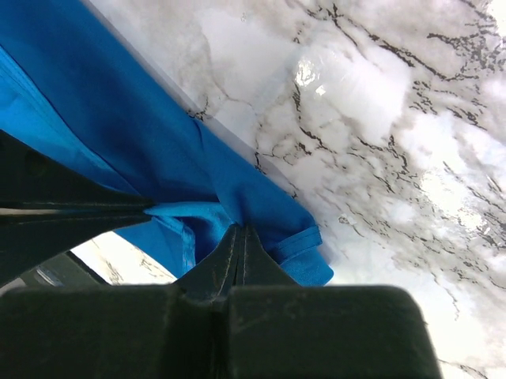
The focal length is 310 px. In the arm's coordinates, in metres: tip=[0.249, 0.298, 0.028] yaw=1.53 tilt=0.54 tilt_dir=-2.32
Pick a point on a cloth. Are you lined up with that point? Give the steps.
Cloth: pixel (80, 102)
Spot straight below the gripper: (254, 216)
Gap right in the image ≈ -0.093 m
Gap up in the image ≈ 0.052 m
Image right, in the arm's axes = (cos(yaw), sin(yaw)) = (cos(1.53), sin(1.53)) = (0.041, 0.999)
Image up, in the arm's axes = (-sin(yaw), cos(yaw)) = (-0.999, 0.041)
Move = gap right × image right + gap up × image up = -0.093 × (0.041, 0.999) + 0.052 × (-0.999, 0.041) = (-0.056, -0.091) m
New position = tip + move = (0.249, 0.298) + (-0.056, -0.091) = (0.193, 0.207) m
Length of the move = √((-0.056)² + (-0.091)²) = 0.107 m
Lined up (within 0.02 m)? 0.107 ≥ 0.02, so no
